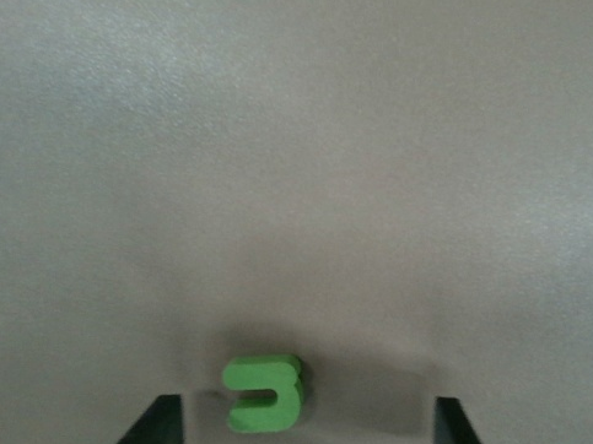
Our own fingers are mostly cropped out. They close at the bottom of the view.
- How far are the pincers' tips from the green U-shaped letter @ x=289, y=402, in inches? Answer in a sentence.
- The green U-shaped letter @ x=289, y=402 sits 0.8 inches from the gripper's fingertips.
